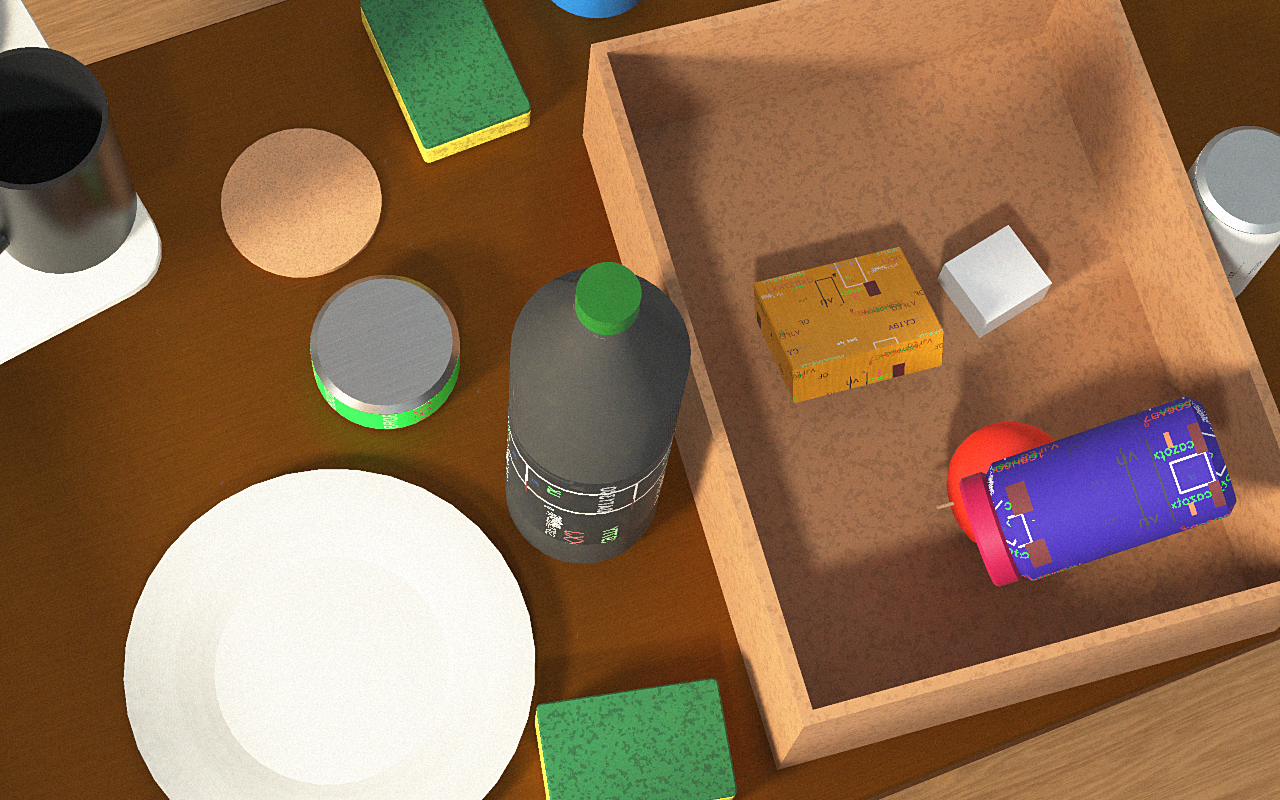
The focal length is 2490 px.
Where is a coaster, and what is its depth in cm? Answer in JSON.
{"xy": [301, 202], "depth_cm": 147.5}
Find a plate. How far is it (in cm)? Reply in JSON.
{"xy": [330, 648], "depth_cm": 138.9}
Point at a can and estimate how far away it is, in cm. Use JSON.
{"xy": [385, 351], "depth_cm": 141.5}
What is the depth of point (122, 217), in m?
1.315
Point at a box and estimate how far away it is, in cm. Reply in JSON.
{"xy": [848, 324], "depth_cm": 142.3}
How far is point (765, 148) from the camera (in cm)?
150.6
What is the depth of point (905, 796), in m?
2.010
